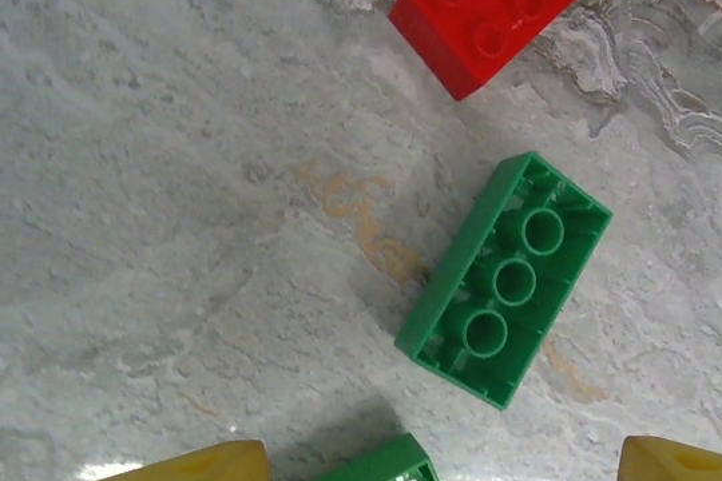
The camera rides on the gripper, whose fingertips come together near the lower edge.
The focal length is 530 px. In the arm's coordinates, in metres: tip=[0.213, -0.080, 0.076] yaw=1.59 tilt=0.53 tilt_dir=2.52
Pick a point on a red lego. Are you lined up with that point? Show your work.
Red lego: pixel (479, 3)
Where the gripper would land: (369, 383)
Offset right in the picture ~ 0.025 m
Offset up in the picture ~ 0.104 m
Picture right, in the arm's axes = (cos(yaw), sin(yaw)) = (cos(1.59), sin(1.59)) = (-0.019, 1.000)
Picture up, in the arm's axes = (-sin(yaw), cos(yaw)) = (-1.000, -0.019)
Move = offset right * picture right + offset up * picture up = 0.025 * (-0.019, 1.000) + 0.104 * (-1.000, -0.019) = (-0.104, 0.023) m
New position = tip + move = (0.213, -0.080) + (-0.104, 0.023) = (0.109, -0.057) m
Length of the move = sqrt((-0.104)**2 + 0.023**2) = 0.107 m
Lined up (within 0.02 m)? 0.107 >= 0.02, so no
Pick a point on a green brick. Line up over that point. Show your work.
Green brick: pixel (479, 322)
Where the gripper would land: (369, 383)
Offset right in the picture ~ 0.027 m
Offset up in the picture ~ 0.018 m
Picture right, in the arm's axes = (cos(yaw), sin(yaw)) = (cos(1.59), sin(1.59)) = (-0.019, 1.000)
Picture up, in the arm's axes = (-sin(yaw), cos(yaw)) = (-1.000, -0.019)
Move = offset right * picture right + offset up * picture up = 0.027 * (-0.019, 1.000) + 0.018 * (-1.000, -0.019) = (-0.019, 0.027) m
New position = tip + move = (0.213, -0.080) + (-0.019, 0.027) = (0.194, -0.053) m
Length of the move = sqrt((-0.019)**2 + 0.027**2) = 0.033 m
Lined up before moving (within 0.02 m)? 0.033 >= 0.02, so no
